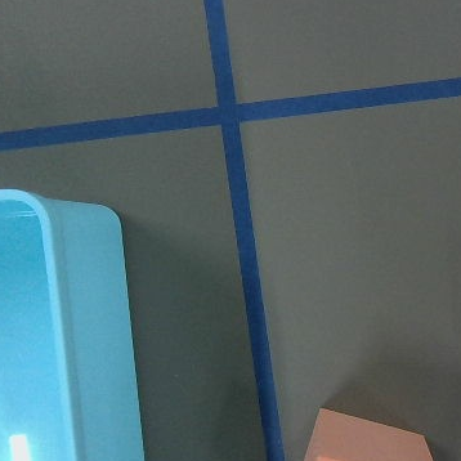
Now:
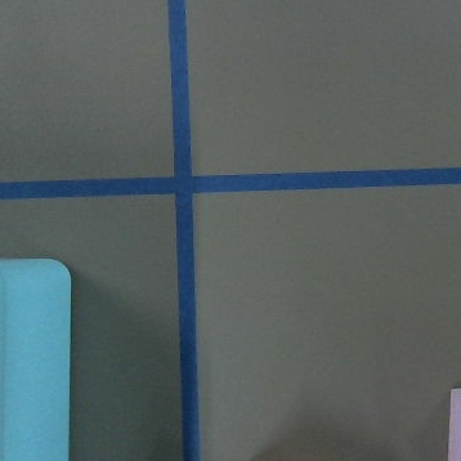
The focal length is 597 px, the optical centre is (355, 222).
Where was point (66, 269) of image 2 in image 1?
[115, 215]
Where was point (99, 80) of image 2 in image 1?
[128, 8]
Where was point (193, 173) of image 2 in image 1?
[238, 100]
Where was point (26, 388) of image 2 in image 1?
[92, 335]
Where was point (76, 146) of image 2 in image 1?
[111, 82]
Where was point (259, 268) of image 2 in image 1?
[319, 196]
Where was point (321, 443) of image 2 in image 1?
[401, 375]
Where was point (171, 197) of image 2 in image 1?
[217, 129]
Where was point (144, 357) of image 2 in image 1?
[207, 301]
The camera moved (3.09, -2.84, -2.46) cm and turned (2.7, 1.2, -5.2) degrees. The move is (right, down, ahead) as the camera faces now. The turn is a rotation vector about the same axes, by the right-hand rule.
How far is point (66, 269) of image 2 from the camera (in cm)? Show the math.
In image 1: (115, 215)
Lens distortion: small
With the camera's turn undone = (115, 215) rotated by (-2.7, -1.2, 5.2) degrees = (101, 221)
Shift in y = 221 − 269 = -48 px
Pixels from centre = 221 − 222 = -1 px
Depth = (focal length × move down − pixels from centre × move ahead) ÷ shift = (597 × (-2.84) − (-1) × (-2.46)) ÷ (-48) = (-1695.48 − 2.46) ÷ (-48) = -1697.94 ÷ (-48) = 35.4 cm
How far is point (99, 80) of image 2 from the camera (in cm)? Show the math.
In image 1: (128, 8)
Lens distortion: small
With the camera's turn undone = (128, 8) rotated by (-2.7, -1.2, 5.2) degrees = (136, 18)
Shift in y = 18 − 80 = -62 px
Pixels from centre = 18 − 222 = -204 px
Depth = (focal length × move down − pixels from centre × move ahead) ÷ shift = (597 × (-2.84) − (-204) × (-2.46)) ÷ (-62) = (-1695.48 − 501.84) ÷ (-62) = -2197.32 ÷ (-62) = 35.4 cm
